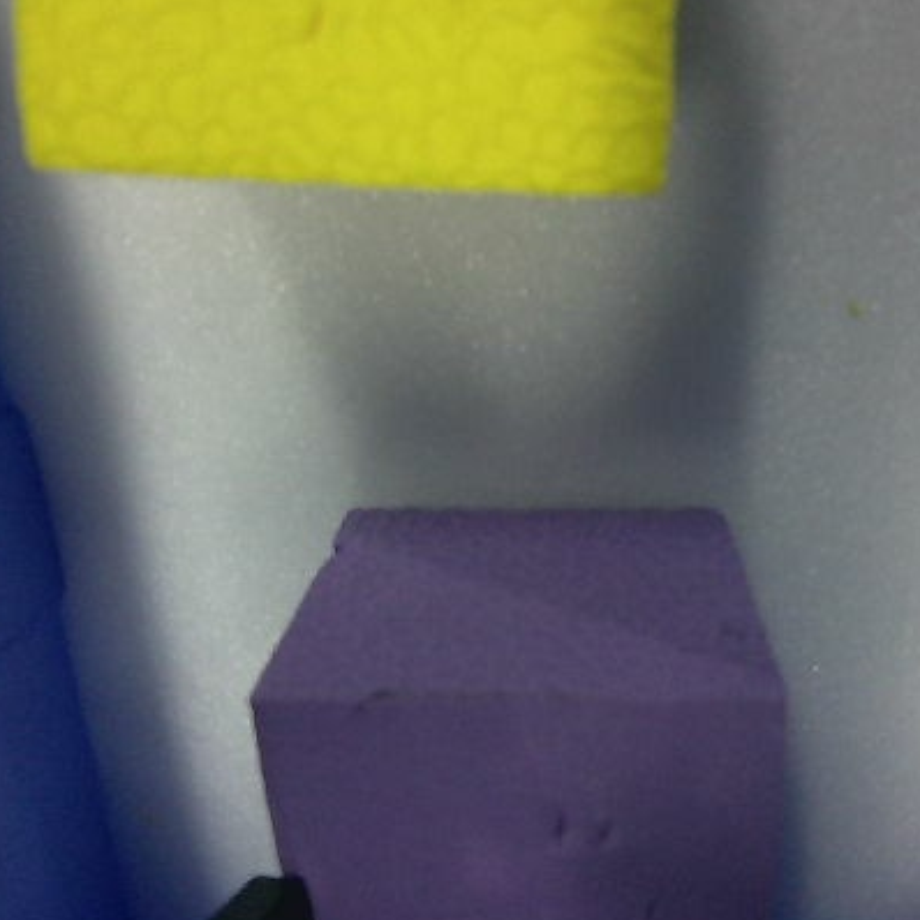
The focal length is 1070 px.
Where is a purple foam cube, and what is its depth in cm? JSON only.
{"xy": [525, 763], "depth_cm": 12.6}
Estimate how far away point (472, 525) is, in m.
0.17
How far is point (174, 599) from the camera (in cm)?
18.3
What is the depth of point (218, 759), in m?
0.19
